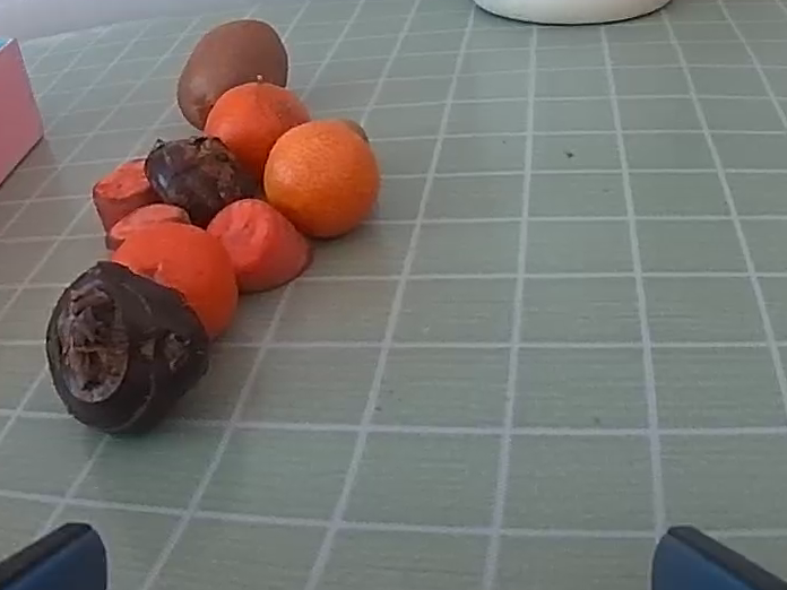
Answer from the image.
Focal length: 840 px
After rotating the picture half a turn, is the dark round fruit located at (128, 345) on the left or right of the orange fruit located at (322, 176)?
Right
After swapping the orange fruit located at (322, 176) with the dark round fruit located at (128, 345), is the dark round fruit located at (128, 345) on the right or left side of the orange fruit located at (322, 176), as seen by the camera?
Right
